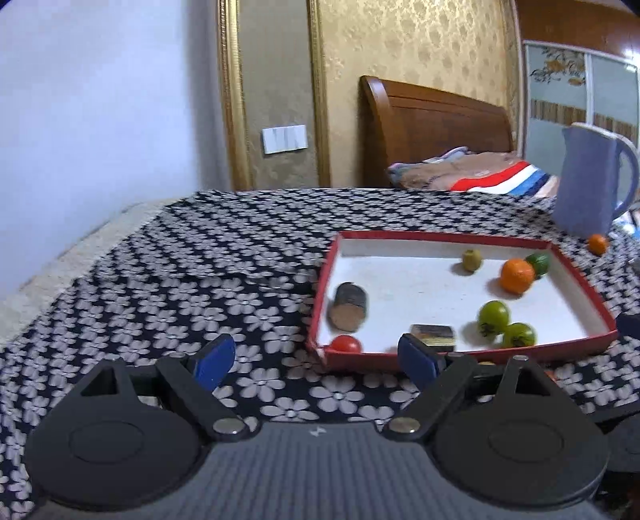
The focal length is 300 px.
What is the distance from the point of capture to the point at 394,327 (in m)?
0.276

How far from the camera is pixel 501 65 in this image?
182.7 cm

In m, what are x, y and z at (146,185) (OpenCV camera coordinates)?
(-0.554, -0.265, 0.839)

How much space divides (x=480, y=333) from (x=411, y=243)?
155 mm

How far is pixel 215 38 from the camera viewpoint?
719 mm

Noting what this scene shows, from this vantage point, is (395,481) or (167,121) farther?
(167,121)

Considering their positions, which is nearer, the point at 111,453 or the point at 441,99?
the point at 111,453

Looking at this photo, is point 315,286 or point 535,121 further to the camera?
point 535,121

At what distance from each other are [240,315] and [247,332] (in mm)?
29

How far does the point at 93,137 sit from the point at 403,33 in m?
1.485

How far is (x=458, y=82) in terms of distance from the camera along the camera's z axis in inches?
61.40

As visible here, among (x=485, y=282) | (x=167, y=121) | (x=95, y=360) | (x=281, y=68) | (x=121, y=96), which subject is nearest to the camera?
(x=95, y=360)

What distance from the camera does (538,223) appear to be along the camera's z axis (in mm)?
490

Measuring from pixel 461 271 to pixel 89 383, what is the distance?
14.76 inches

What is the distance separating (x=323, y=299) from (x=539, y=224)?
1.669ft

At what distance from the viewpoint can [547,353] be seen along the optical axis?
0.198m

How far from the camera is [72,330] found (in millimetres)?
277

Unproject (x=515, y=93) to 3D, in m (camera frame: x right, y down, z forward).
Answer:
(1.911, -1.667, 2.046)

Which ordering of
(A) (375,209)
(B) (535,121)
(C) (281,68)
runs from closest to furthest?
(A) (375,209) < (C) (281,68) < (B) (535,121)

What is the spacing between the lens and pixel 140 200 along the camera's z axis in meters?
0.840

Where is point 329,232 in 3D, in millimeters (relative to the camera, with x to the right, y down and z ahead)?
(20, -54, 474)

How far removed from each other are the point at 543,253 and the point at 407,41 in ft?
4.793

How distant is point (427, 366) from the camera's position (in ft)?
0.331
